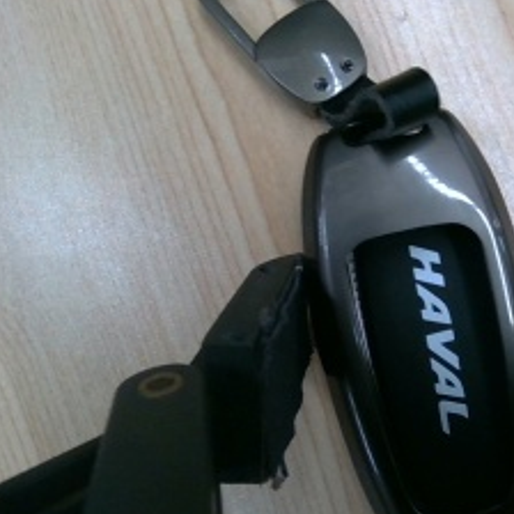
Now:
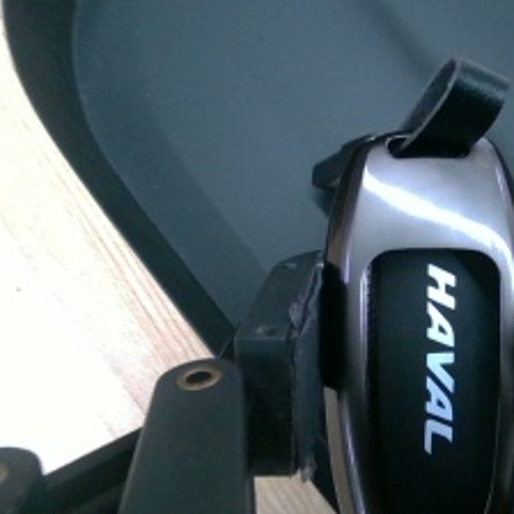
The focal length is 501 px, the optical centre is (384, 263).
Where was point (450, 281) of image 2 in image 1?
moved
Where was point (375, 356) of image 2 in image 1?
moved
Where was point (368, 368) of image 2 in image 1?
moved
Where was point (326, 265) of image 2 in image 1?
on the gripper
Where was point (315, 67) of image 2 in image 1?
out of view
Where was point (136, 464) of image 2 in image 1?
on the gripper
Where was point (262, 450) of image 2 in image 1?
on the gripper
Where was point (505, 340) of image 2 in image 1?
moved
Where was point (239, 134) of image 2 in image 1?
out of view
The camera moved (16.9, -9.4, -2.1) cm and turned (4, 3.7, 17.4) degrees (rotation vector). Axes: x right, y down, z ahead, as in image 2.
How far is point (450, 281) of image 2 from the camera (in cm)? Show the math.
In image 1: it moved, so can't triangulate
Depth by eye ≈ 8.3 cm
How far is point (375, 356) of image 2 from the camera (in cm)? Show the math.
In image 1: it moved, so can't triangulate
Depth by eye ≈ 8.4 cm
